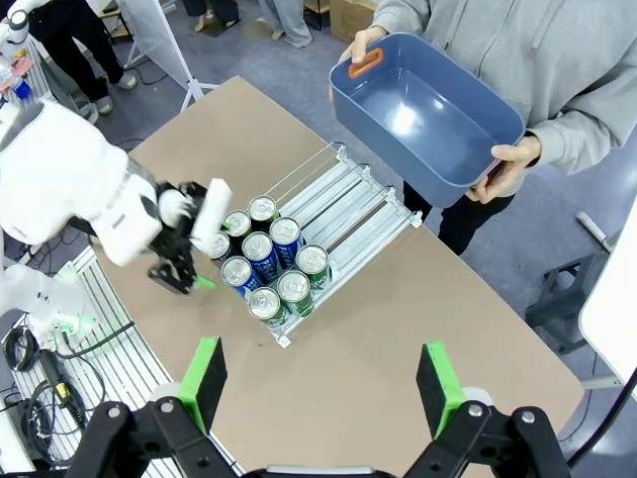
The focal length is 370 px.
Tell me how far into the scene the dispenser seen at (x=342, y=203) sits, measured from the camera.
Options: 768 mm | 430 mm | 1371 mm | 241 mm
=> 768 mm
Between the point at (x=352, y=283) and the blue bin seen at (x=423, y=117), which is nearer the lens?
Options: the point at (x=352, y=283) | the blue bin seen at (x=423, y=117)
=> the blue bin seen at (x=423, y=117)
which is nearer, the point at (x=27, y=187) or the point at (x=252, y=271)
Options: the point at (x=27, y=187) | the point at (x=252, y=271)
=> the point at (x=27, y=187)
What depth does the camera see the point at (x=628, y=287) at?
Options: 651 mm | 1131 mm | 374 mm
=> 651 mm
distance the dispenser seen at (x=342, y=203) and the blue bin seen at (x=423, y=117)
Options: 551 mm | 256 mm | 175 mm | 376 mm
=> 256 mm
